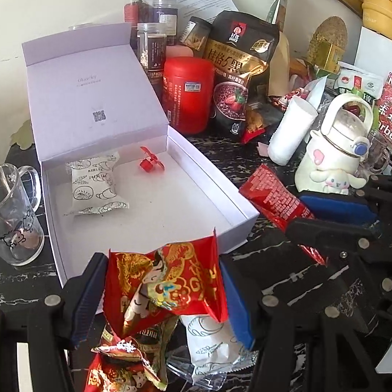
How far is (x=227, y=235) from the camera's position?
233 millimetres

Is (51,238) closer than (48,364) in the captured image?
No

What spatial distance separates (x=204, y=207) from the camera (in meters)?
0.319

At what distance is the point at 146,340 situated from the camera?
0.491 feet

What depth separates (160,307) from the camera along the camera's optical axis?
10.4cm

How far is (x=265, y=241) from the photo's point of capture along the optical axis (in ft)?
0.969

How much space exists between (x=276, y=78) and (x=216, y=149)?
239 mm

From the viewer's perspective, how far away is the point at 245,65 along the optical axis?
1.227ft

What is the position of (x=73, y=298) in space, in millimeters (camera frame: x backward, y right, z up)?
(-69, -45, -40)

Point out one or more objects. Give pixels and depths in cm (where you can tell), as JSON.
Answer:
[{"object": "open white box", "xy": [236, 203], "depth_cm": 28.2}, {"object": "white character bottle", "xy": [335, 149], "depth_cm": 27.9}, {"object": "plain red snack packet", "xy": [274, 198], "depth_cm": 13.2}, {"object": "glass mug", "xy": [0, 213]}, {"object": "red can", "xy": [187, 94], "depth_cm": 38.5}, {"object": "small red toy", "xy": [149, 162], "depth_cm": 34.5}]

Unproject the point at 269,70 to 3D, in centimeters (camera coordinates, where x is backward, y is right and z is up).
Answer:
(-43.0, 17.7, 28.1)

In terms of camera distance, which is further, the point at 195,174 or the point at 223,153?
the point at 223,153

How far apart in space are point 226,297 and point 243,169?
1.077 feet

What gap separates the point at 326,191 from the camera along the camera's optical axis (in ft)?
0.990

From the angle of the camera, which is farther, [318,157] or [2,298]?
[318,157]

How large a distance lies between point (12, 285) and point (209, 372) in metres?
0.246

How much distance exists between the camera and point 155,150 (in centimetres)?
38.4

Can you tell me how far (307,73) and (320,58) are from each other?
0.090 m
